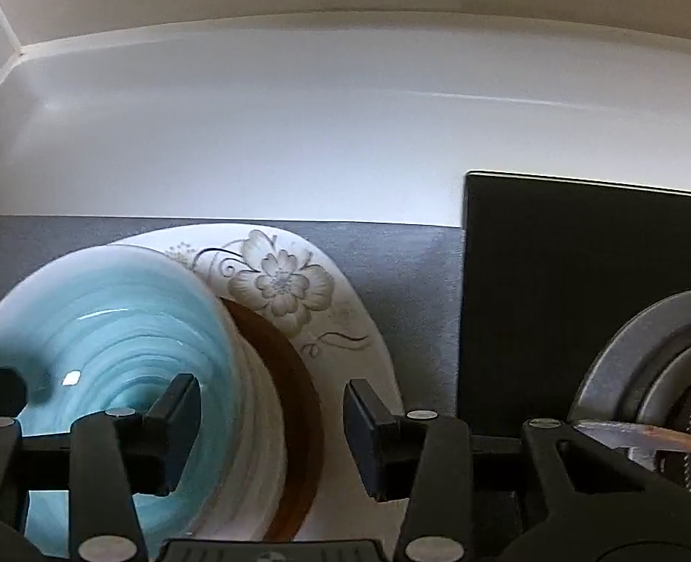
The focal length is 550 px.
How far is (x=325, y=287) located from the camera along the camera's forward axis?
0.758 ft

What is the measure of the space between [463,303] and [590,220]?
0.09m

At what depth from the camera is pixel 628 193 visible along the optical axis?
0.28m

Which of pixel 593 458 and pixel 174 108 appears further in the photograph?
pixel 174 108

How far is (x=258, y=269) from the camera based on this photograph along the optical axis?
0.798ft

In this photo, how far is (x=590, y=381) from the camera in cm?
22.3

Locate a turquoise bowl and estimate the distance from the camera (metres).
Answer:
(128, 327), 0.158 metres

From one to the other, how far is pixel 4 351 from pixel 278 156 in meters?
0.21

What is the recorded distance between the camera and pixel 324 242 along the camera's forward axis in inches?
10.84

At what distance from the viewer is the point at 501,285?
258 millimetres

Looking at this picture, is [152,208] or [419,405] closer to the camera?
[419,405]

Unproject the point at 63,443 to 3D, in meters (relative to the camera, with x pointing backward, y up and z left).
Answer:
(-0.083, -0.028, 0.047)

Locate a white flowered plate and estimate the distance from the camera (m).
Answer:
(278, 281), 0.238 m

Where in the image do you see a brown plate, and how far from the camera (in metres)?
(299,400), 0.208 metres

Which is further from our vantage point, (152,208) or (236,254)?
(152,208)

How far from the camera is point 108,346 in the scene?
0.16 metres

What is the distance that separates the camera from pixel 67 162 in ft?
1.16

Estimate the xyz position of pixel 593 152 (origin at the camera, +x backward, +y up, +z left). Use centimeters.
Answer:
(-30.3, 7.4, -14.9)

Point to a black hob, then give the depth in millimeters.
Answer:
(574, 266), 259 millimeters

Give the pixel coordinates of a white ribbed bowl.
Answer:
(255, 475)

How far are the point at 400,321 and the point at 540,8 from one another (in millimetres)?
209

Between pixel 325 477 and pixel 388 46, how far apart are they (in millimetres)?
252
